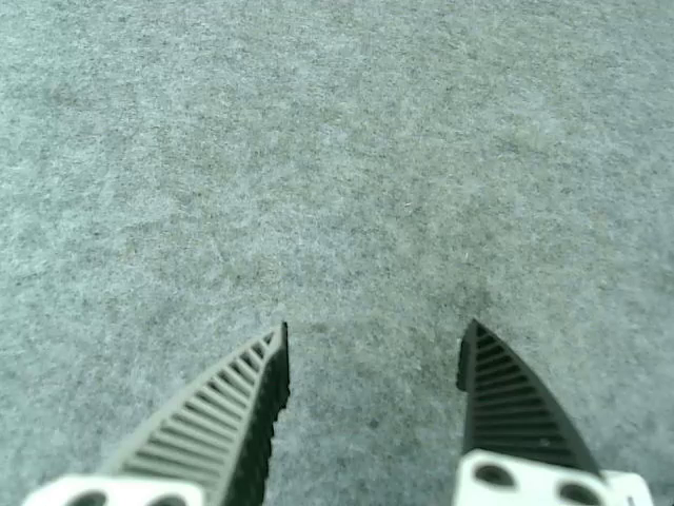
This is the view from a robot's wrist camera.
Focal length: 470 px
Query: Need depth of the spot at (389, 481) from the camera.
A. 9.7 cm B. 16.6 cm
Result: B
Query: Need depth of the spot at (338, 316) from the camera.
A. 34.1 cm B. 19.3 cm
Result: B
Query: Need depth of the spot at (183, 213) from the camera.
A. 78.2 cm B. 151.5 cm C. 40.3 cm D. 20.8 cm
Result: D
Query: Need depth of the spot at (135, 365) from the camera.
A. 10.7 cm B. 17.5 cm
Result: B
